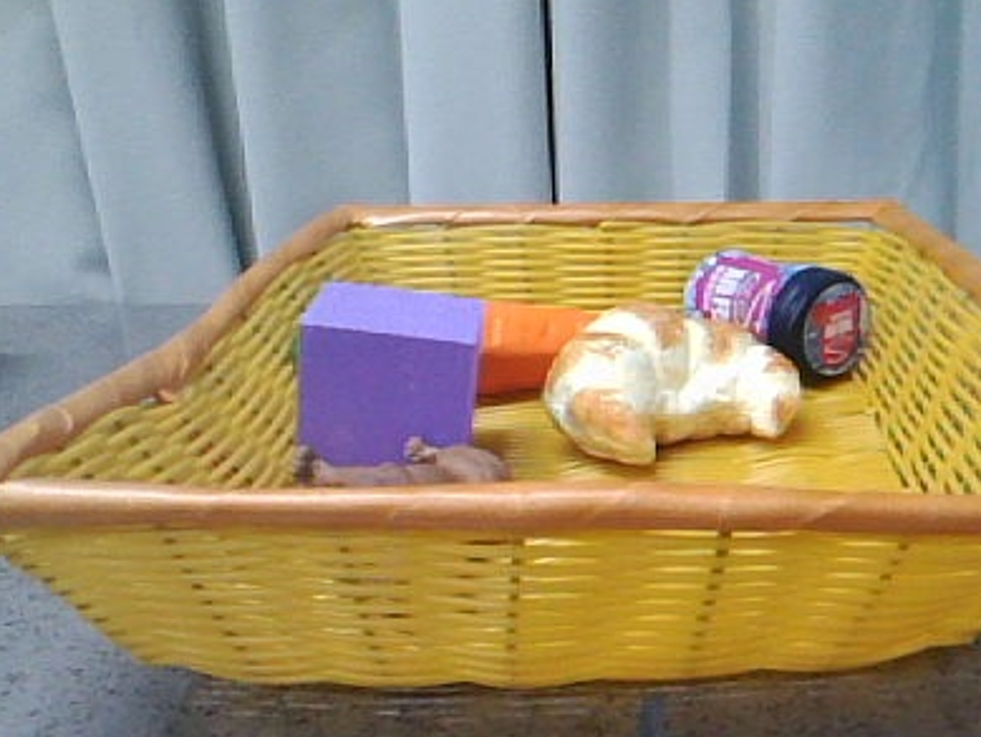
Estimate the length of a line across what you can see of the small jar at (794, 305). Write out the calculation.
Real size: about 8.1 cm
Edges: (709, 258), (864, 344)
Size in the image = sqrt((864 - 709)^2 + (344 - 258)^2) = 177 px
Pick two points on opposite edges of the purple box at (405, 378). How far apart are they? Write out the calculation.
Real size: about 6.0 cm
Edges: (298, 369), (476, 385)
Size in the image = sqrt((476 - 298)^2 + (385 - 369)^2) = 179 px
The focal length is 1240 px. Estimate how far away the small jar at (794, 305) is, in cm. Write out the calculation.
Depth = focal length * real size / size in the image = 1240 * 8.1 / 177 = 56.7 cm
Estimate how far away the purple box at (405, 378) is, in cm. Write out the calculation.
Depth = focal length * real size / size in the image = 1240 * 6.0 / 179 = 41.6 cm
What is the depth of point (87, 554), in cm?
27.6
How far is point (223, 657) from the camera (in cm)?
30.2
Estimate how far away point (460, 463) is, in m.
0.39
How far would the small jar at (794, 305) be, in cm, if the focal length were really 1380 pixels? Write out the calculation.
Depth = focal length * real size / size in the image = 1380 * 8.1 / 177 = 63.2 cm
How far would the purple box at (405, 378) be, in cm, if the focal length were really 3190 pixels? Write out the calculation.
Depth = focal length * real size / size in the image = 3190 * 6.0 / 179 = 106.9 cm
